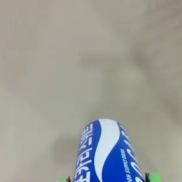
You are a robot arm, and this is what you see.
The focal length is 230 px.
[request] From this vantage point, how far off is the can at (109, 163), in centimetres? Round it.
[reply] 13cm
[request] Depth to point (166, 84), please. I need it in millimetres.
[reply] 286mm
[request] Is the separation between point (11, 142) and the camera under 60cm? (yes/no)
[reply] Yes
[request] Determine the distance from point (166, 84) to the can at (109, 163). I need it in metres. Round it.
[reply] 0.18m
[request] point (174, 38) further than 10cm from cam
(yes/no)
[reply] Yes
